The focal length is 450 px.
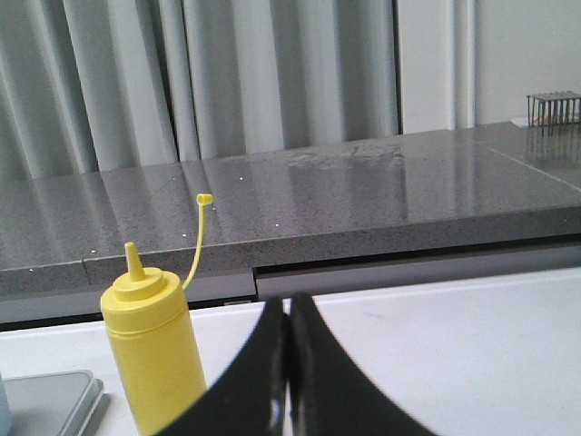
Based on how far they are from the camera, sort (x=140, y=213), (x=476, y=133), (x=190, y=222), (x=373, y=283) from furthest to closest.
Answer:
(x=476, y=133) → (x=140, y=213) → (x=190, y=222) → (x=373, y=283)

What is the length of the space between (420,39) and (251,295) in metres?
0.794

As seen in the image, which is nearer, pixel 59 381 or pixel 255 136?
pixel 59 381

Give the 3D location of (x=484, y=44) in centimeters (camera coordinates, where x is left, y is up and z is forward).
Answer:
(-47.6, 39.4, 109.3)

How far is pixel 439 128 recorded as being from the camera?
1.161 metres

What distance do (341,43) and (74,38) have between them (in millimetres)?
654

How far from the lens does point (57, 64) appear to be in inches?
44.37

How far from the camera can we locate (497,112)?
3.774 ft

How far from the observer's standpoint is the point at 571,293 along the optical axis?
54.9 cm

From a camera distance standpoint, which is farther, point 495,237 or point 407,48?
point 407,48

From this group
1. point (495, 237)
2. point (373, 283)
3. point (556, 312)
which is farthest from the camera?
point (373, 283)

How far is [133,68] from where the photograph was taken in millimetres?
1127

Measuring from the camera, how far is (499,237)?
0.581 m

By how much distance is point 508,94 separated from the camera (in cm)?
113.3

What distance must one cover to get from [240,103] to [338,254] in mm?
711

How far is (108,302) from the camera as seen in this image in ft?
1.107

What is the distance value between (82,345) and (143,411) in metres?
0.287

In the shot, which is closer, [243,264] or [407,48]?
[243,264]

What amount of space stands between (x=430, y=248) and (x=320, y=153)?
48.0 cm

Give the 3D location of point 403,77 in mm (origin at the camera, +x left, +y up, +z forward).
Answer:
(-290, 325, 1125)

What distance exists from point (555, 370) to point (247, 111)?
0.937m

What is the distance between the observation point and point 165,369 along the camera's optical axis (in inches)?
13.53

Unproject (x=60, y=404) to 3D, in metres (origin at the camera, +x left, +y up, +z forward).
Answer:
(0.216, -0.187, 0.429)
